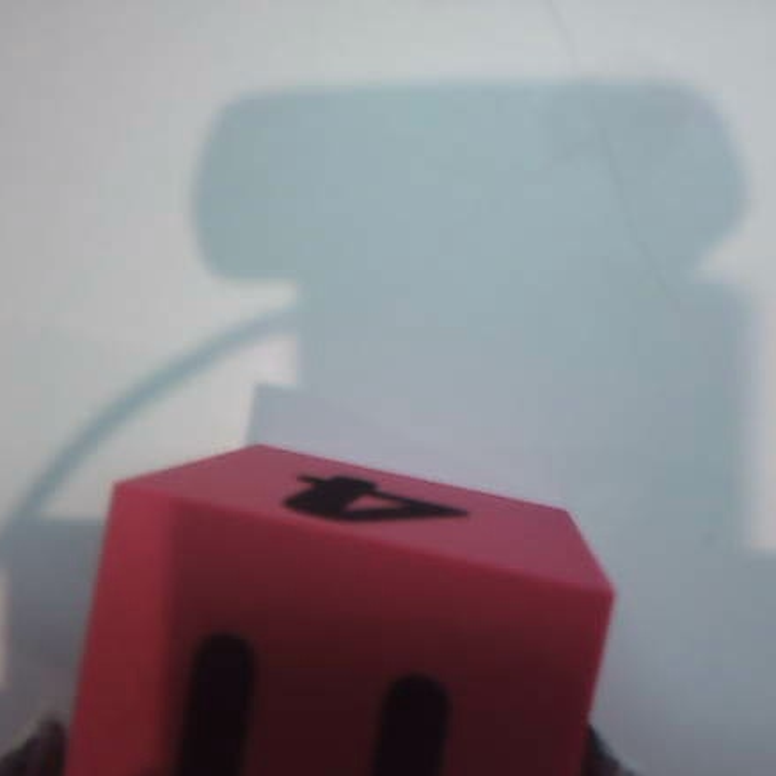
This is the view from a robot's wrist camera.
- need to line up on the red block near (343, 656), how much each way
- right 4 mm / up 19 mm
- Depth of the red block near (343, 656) from the viewer?
- ~81 mm
